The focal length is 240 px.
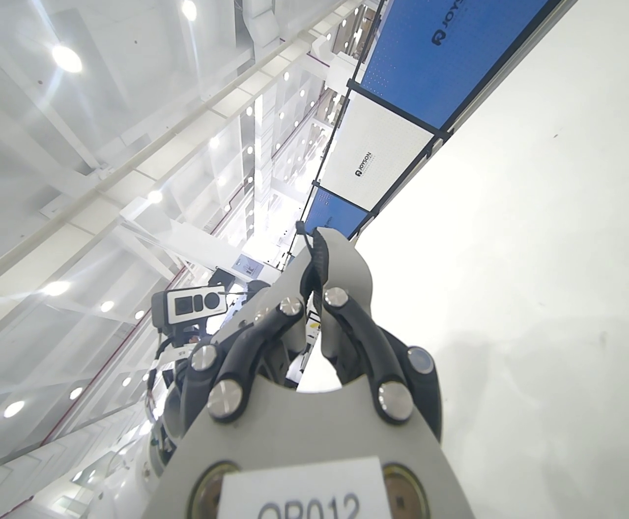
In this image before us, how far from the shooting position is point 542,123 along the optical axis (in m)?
0.210

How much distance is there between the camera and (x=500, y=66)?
1630mm

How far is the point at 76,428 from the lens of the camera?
549.0 cm

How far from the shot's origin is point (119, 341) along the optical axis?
20.722 ft

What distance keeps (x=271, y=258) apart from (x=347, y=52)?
308.25 inches

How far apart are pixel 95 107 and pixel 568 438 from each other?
6.778 meters

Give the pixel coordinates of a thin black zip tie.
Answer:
(300,226)

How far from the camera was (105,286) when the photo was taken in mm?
5366

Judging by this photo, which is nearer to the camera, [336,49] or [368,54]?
[368,54]

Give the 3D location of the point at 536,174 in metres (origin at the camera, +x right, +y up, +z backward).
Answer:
(0.186, 0.063, -0.188)

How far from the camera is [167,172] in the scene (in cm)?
498.3

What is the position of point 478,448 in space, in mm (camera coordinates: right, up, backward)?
(95, -119, -131)

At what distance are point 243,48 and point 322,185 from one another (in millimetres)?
6337

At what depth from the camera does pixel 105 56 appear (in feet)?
13.264

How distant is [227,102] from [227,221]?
3.450m

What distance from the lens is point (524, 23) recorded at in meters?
1.432

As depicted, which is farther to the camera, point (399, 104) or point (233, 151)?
point (233, 151)

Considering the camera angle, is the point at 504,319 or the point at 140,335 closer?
the point at 504,319
